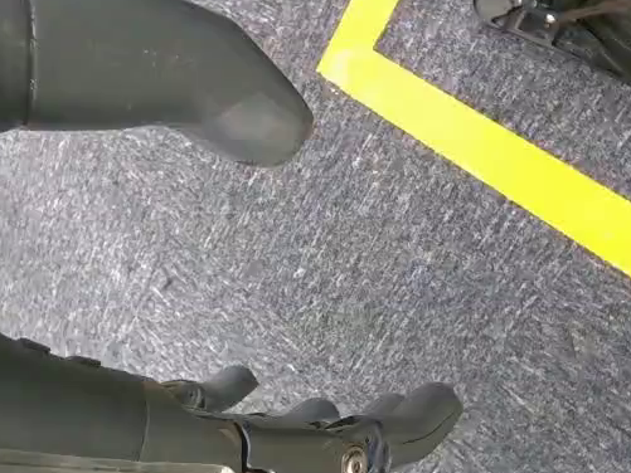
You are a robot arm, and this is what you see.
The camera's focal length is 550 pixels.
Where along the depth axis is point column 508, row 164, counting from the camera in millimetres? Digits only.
604

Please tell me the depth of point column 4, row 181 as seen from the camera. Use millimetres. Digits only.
1170

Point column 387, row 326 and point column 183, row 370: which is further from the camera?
point column 183, row 370

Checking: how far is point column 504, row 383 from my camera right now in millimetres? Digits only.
611

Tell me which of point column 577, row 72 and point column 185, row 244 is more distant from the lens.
point column 185, row 244

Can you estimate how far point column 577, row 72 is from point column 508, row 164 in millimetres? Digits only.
112

